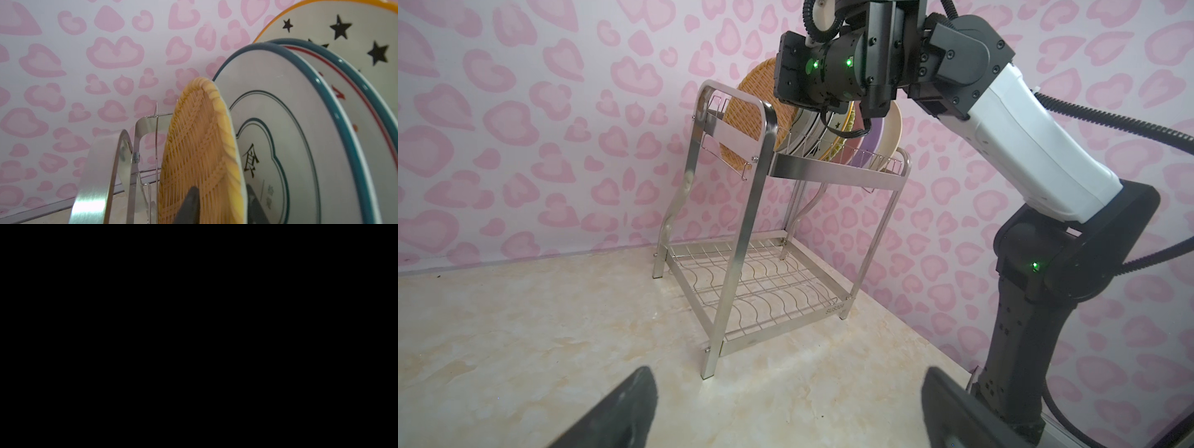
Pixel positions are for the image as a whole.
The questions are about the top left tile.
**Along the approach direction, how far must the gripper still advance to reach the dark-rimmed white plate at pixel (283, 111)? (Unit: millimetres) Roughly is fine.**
Roughly 33 millimeters

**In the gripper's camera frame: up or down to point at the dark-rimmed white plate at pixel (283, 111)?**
Up

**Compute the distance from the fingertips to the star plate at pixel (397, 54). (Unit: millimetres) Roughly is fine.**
Roughly 112 millimeters

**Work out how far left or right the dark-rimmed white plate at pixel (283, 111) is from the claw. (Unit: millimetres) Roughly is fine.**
40 millimeters right

